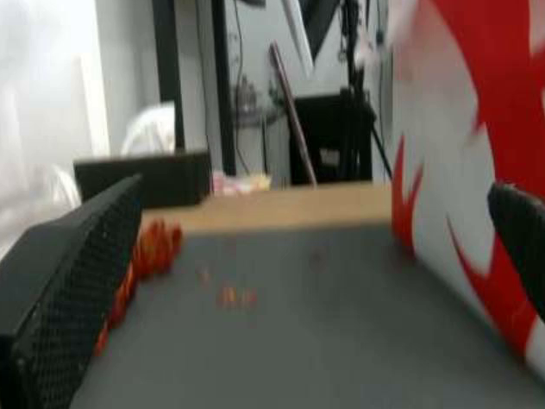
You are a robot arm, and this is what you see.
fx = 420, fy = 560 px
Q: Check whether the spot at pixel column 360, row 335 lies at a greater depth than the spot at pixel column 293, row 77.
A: No
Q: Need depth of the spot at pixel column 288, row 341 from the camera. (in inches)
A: 13.1
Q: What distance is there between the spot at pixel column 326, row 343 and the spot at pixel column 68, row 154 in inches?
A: 28.4
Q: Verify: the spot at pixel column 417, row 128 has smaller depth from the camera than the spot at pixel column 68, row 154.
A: Yes
